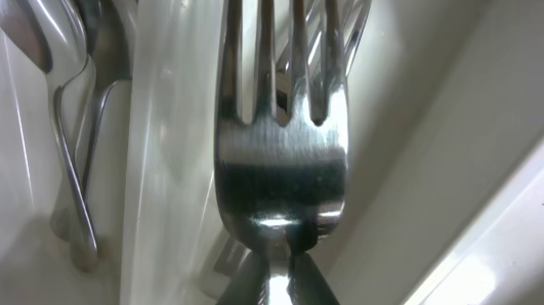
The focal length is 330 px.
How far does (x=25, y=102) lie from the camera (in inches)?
6.47

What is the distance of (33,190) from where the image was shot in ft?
0.65

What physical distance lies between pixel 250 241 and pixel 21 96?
151 mm

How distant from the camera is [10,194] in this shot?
0.19 meters

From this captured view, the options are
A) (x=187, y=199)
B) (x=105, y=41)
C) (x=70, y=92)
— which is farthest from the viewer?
(x=187, y=199)

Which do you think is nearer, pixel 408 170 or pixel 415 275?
pixel 415 275

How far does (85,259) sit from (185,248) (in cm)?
7.2

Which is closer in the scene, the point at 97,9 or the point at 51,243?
the point at 97,9

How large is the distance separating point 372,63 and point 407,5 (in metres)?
0.02

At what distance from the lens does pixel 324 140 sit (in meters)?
0.08

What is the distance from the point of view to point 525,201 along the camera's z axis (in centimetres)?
13.3

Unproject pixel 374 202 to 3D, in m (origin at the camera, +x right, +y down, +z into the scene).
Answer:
(0.046, 0.022, 0.149)

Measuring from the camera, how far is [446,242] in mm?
101

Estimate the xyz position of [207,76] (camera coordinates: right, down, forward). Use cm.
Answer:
(-2.6, -3.1, 13.4)

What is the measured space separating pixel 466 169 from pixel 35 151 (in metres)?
0.20

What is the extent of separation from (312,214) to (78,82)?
0.12m

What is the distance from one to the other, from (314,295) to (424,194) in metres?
0.07

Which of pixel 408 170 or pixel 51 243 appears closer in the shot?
pixel 408 170

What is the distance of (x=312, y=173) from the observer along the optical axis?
0.256 feet

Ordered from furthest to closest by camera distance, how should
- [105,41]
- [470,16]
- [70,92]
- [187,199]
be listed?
[187,199], [70,92], [105,41], [470,16]

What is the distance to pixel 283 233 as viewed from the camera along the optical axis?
80 mm

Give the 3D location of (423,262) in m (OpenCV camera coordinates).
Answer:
(0.050, 0.036, 0.109)

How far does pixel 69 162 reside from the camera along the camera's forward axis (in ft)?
0.57
